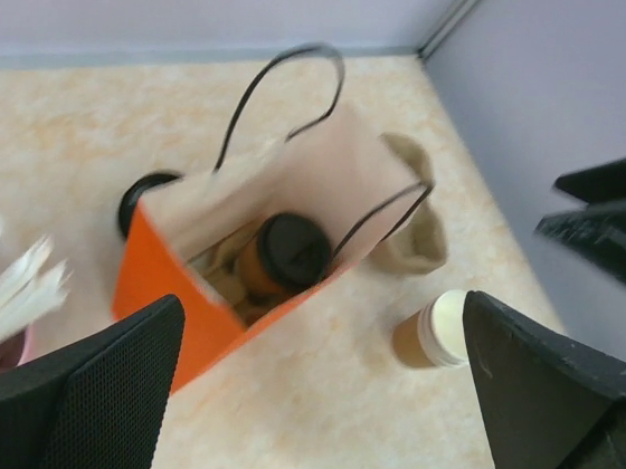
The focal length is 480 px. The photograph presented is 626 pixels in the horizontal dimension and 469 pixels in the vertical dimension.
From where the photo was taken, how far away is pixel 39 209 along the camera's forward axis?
1.764 ft

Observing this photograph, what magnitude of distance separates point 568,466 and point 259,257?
1.406 ft

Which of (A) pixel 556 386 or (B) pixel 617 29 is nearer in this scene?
(A) pixel 556 386

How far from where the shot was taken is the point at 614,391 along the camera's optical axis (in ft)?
0.240

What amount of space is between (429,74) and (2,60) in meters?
0.773

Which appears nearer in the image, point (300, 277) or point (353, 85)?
point (300, 277)

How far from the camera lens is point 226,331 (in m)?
0.318

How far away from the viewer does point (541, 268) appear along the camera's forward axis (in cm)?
86.3

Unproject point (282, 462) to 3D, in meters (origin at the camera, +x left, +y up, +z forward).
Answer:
(0.035, -0.258, 0.539)

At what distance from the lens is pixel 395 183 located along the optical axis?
16.93 inches

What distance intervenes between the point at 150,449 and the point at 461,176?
2.736 feet

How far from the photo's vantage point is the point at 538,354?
0.095m

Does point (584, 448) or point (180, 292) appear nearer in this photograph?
point (584, 448)

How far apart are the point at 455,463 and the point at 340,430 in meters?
0.178

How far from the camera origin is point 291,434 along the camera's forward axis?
1.825 feet

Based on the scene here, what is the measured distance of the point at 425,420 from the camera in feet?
2.098

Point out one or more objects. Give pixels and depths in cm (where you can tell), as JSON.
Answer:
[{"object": "loose black lid", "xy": [130, 203]}, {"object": "takeout coffee", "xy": [288, 252], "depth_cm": 50.7}, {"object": "orange bag", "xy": [205, 328], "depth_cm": 34.0}]

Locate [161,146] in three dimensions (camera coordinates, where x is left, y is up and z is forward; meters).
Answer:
(0.198, 0.114, 0.635)
